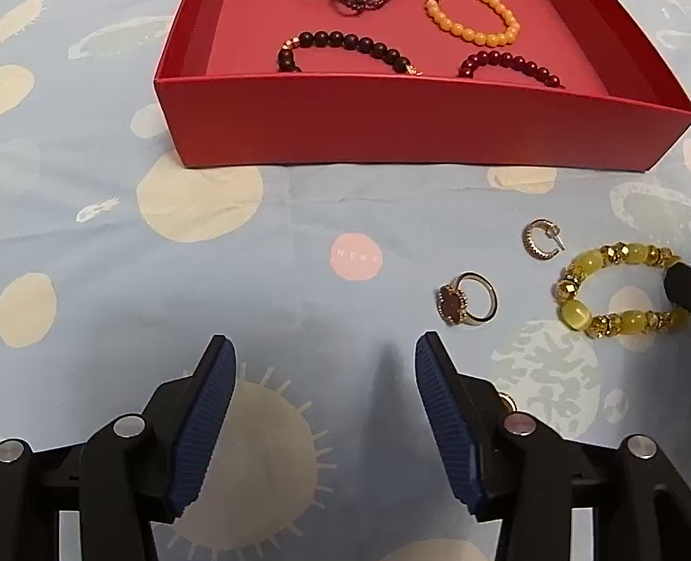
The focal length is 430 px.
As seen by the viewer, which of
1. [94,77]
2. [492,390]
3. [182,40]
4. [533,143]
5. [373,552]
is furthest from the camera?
[94,77]

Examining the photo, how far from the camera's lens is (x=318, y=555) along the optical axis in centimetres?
12.1

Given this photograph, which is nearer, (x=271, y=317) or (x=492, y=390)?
(x=492, y=390)

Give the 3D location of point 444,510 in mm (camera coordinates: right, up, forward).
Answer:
(34, -79, 129)

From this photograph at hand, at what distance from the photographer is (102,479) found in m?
0.062

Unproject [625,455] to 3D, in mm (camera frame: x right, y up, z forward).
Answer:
(55, -36, 68)

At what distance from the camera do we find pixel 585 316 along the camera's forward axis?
154mm

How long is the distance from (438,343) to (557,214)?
0.338 feet

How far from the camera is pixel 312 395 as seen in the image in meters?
0.141

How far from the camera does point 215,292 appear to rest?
0.151 meters

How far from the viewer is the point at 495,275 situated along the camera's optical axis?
6.40 inches

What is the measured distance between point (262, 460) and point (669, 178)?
0.815ft

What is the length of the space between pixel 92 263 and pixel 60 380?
49mm

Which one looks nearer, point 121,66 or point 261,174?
point 261,174

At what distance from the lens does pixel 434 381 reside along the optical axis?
10.6 centimetres

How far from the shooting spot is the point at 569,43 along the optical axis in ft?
0.742

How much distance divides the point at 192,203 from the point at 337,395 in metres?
0.093

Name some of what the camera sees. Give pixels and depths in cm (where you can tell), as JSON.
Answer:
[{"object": "yellow bracelet", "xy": [612, 292]}, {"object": "patterned cloth", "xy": [41, 165], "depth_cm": 16.5}, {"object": "red box", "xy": [420, 123], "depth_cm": 15.3}]
